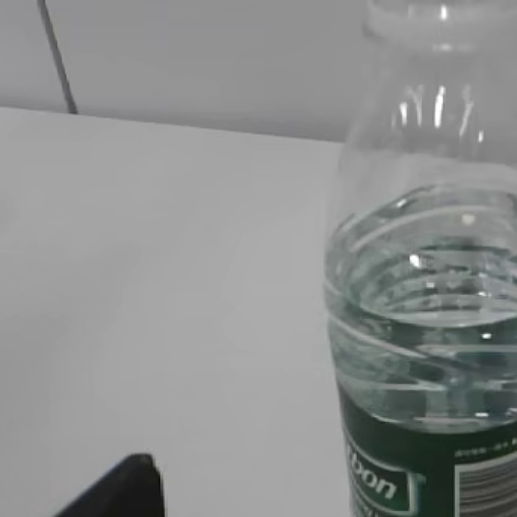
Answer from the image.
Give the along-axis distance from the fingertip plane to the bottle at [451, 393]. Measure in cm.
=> 3.7
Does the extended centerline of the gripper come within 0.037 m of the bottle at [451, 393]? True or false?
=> true
